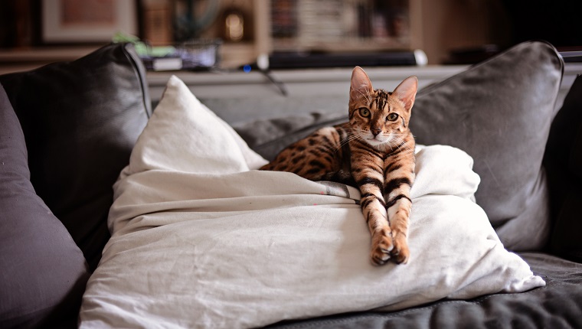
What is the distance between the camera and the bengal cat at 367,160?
Looks like 114.0 cm.
